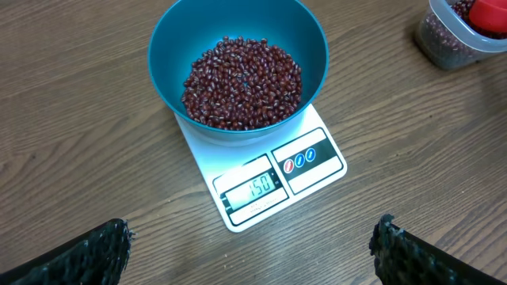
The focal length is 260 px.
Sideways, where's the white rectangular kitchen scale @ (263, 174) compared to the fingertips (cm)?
Roughly 1.1 cm right for the white rectangular kitchen scale.
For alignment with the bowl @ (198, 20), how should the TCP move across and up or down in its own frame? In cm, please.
The alignment correction needed for the bowl @ (198, 20) in the tool frame is 6.2 cm left and 6.9 cm up.
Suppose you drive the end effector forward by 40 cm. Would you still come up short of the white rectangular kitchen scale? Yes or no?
no
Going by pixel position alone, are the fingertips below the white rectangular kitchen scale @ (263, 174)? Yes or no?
Yes.
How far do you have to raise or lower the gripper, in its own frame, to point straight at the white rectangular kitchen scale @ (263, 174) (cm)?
In gripper coordinates, the vertical correction needed to align with the white rectangular kitchen scale @ (263, 174) is 8.6 cm down.
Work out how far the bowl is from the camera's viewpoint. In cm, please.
I'd say 28.3 cm.
